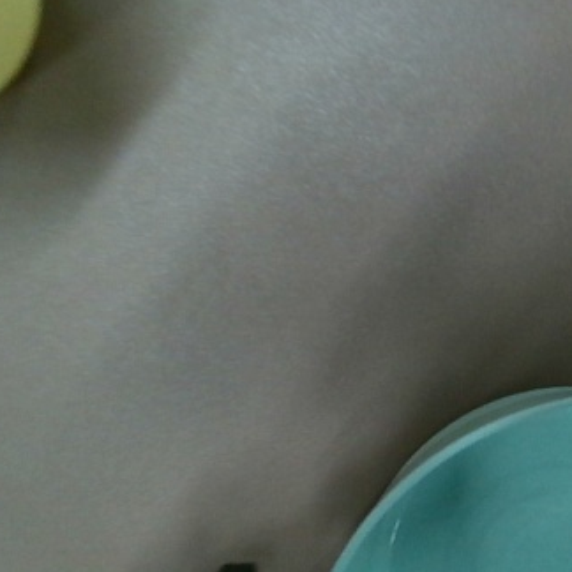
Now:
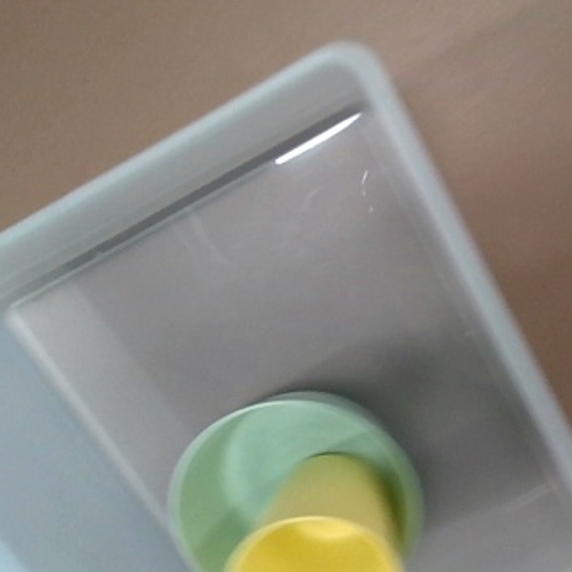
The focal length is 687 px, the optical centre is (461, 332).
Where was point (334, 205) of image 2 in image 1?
out of view
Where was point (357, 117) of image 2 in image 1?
out of view
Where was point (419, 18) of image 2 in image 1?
out of view
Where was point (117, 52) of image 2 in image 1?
out of view
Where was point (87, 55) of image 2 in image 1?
out of view
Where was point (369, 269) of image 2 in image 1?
out of view
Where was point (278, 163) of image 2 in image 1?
out of view
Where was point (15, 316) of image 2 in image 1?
out of view
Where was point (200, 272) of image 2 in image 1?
out of view
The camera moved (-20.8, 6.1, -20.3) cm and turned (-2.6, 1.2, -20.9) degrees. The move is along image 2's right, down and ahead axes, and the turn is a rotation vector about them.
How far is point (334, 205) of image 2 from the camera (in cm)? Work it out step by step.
In image 1: out of view, so can't triangulate
Depth by eye ≈ 34.9 cm
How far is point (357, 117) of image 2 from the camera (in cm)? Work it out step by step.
In image 1: out of view, so can't triangulate
Depth by eye ≈ 33.7 cm
